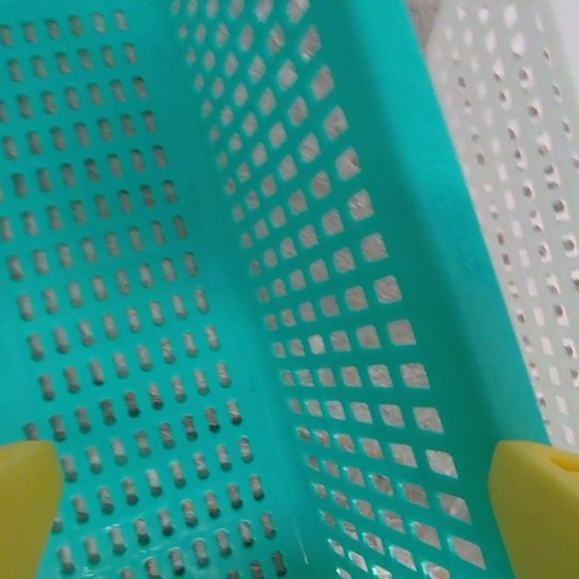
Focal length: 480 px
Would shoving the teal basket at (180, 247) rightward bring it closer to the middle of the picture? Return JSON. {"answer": "yes"}
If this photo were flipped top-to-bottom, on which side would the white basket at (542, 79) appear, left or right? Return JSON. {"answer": "right"}
